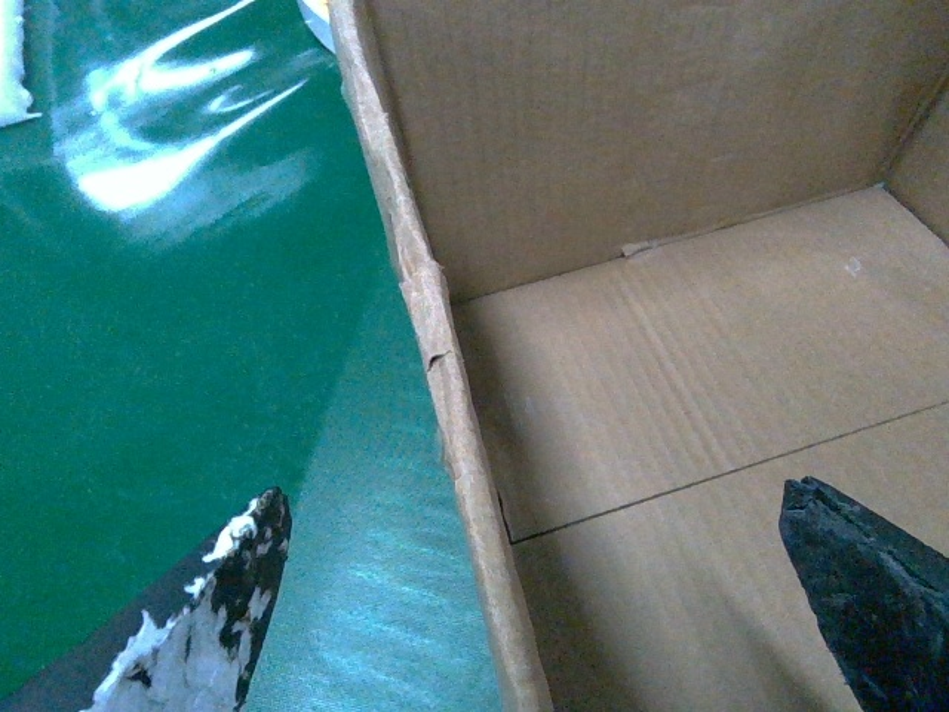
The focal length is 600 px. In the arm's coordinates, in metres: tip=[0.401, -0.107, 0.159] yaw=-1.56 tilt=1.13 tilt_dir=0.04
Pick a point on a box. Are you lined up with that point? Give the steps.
Box: pixel (668, 214)
Where the gripper would land if lowered straight down: (552, 664)
Error right in the image: about 0.085 m
Error up in the image: about 0.229 m
Image right, in the arm's axes = (cos(yaw), sin(yaw)) = (cos(-1.56), sin(-1.56)) = (0.011, -1.000)
Image up, in the arm's axes = (-sin(yaw), cos(yaw)) = (1.000, 0.011)
Move = error right * image right + error up * image up = 0.085 * (0.011, -1.000) + 0.229 * (1.000, 0.011) = (0.230, -0.082) m
Target = tip + move = (0.401, -0.107) + (0.230, -0.082) = (0.631, -0.189) m
Length of the move = sqrt(0.230^2 + (-0.082)^2) = 0.244 m
Lined up (within 0.02 m)? 0.244 >= 0.02, so no
